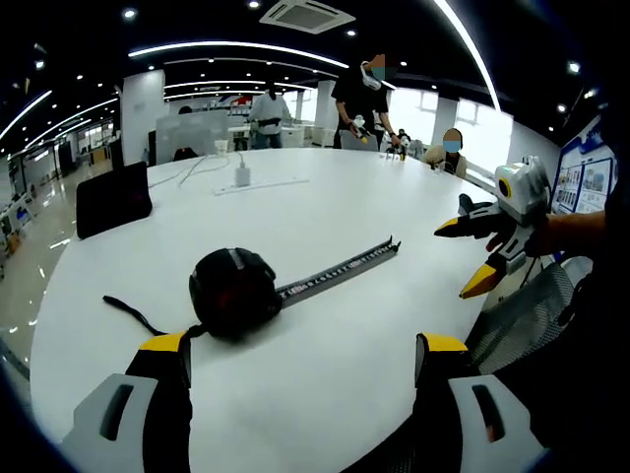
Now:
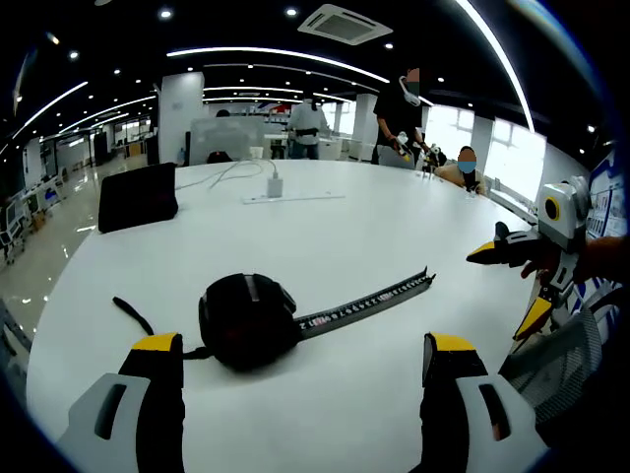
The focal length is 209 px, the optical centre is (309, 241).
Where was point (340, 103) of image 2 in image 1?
[301, 91]
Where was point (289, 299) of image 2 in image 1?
[269, 266]
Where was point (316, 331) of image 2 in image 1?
[295, 299]
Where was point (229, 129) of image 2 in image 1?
[193, 125]
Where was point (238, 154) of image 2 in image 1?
[202, 149]
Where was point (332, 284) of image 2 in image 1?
[304, 258]
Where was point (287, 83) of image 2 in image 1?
[248, 74]
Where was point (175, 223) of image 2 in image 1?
[151, 220]
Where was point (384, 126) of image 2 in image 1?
[342, 111]
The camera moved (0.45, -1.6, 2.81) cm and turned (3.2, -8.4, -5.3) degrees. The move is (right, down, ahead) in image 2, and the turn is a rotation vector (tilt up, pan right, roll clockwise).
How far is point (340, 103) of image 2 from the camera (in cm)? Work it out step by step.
Match in image 1: (301, 91)
Lens distortion: too large to triangulate
Depth by eye ~ 545.5 cm
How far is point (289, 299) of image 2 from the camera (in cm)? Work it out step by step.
Match in image 1: (269, 266)
Lens distortion: small
Corrected for the turn = (269, 266) rotated by (-3.2, 8.4, 5.3) degrees = (297, 275)
Disparity in y = 275 - 299 = -24 px
Pixels from centre = 275 - 241 = 34 px
Depth = (focal length * move down - pixels from centre * move ahead) / disparity = (209 * (-1.6) - 34 * 2.81) / (-24) = (-334.4 - 95.54) / (-24) = -429.94 / (-24) = 17.9 cm
